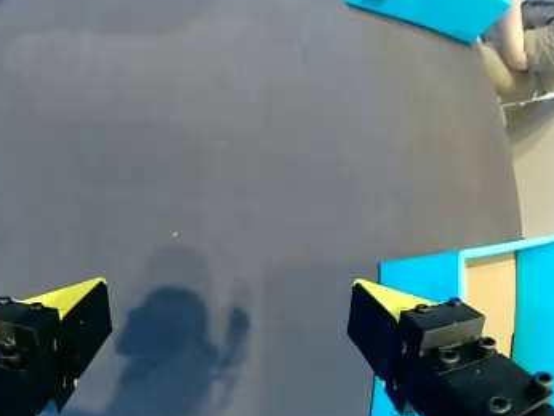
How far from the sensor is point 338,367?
1.217 feet

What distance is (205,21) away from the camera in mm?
405

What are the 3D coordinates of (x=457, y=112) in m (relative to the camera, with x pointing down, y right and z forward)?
(-0.149, 0.311, 0.500)

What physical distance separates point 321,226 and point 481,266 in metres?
0.294

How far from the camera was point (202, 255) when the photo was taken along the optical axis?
35.3cm

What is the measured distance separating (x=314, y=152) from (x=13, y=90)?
1.315 feet

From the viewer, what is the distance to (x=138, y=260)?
1.092ft

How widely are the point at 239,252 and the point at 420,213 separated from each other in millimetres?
252

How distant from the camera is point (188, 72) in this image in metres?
0.384

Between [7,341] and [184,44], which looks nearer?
[7,341]

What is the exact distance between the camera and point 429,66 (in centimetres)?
50.4

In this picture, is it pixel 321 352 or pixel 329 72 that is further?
pixel 329 72

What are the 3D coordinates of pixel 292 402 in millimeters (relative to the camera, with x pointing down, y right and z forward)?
(229, 25, 349)

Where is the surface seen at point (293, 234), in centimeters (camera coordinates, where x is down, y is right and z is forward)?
(3.0, 1.9, 38.4)

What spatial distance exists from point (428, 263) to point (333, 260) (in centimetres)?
11.4

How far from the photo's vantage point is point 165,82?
1.230ft

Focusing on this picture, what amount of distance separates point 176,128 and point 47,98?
0.175 metres

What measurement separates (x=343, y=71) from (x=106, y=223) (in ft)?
1.215

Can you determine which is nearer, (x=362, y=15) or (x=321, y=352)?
(x=321, y=352)

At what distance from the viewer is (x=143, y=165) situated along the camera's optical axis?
35.1 centimetres

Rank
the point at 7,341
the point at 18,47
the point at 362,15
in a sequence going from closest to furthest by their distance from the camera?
the point at 7,341 → the point at 18,47 → the point at 362,15

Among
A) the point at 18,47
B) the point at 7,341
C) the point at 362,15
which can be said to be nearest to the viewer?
the point at 7,341

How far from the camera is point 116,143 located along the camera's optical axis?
346 millimetres
